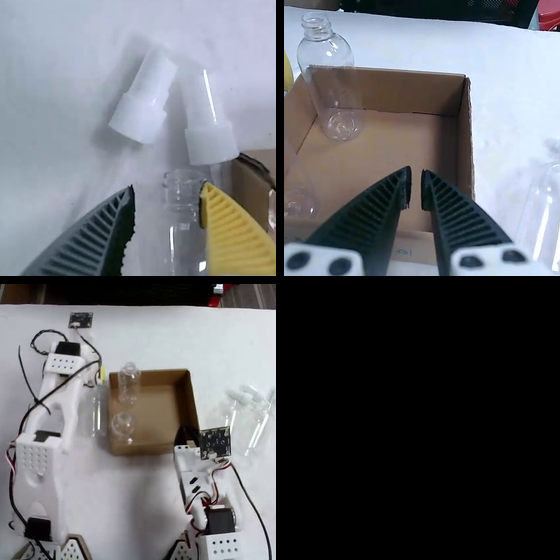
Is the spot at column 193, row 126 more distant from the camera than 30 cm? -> No
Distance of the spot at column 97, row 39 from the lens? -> 15.5 cm
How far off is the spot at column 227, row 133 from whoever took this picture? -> 14.9 cm
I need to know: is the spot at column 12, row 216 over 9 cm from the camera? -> Yes
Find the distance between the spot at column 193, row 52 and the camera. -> 15.5 cm
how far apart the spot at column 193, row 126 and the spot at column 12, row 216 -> 10.9 cm
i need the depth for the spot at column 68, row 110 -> 15.9 cm
